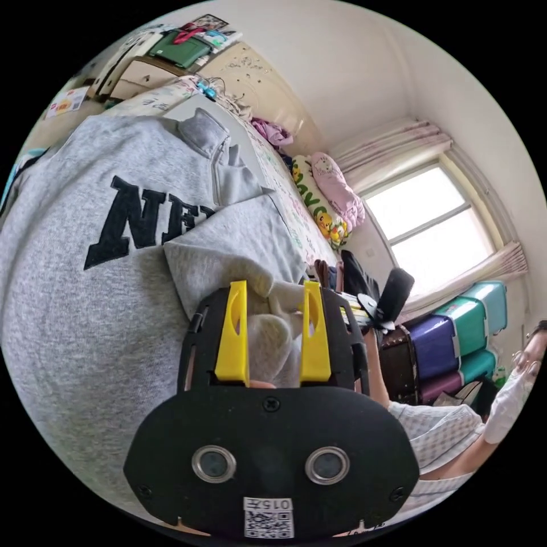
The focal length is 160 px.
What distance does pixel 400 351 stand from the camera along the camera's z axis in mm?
848

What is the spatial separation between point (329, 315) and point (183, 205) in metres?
0.236

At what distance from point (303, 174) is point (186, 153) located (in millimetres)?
1493

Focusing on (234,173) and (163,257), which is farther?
(234,173)

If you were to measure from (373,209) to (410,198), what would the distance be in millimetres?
585

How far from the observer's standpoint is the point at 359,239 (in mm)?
1742

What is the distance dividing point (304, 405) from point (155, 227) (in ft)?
0.696

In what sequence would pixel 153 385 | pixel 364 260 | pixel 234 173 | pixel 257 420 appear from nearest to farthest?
1. pixel 257 420
2. pixel 153 385
3. pixel 234 173
4. pixel 364 260

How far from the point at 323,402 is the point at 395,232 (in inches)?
89.73

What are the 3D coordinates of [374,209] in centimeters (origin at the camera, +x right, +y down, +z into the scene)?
(133.4, -93.5, 182.9)

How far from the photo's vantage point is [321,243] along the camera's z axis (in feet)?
3.718

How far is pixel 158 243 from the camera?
148 mm

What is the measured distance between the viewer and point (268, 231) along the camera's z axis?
0.373 meters

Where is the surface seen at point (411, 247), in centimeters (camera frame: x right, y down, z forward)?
(164.4, -37.6, 151.5)

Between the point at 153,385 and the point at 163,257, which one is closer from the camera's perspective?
the point at 153,385

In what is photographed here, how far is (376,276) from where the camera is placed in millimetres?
1592

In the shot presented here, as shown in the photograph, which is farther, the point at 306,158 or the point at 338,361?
the point at 306,158

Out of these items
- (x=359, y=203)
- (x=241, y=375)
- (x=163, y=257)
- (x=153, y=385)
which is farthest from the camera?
(x=359, y=203)

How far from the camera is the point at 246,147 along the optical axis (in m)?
0.639

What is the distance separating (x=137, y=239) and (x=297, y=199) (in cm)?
114.1

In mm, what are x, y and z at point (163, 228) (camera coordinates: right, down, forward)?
(-138, -61, 159)

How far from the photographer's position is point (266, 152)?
102.8 centimetres

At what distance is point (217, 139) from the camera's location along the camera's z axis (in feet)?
0.925
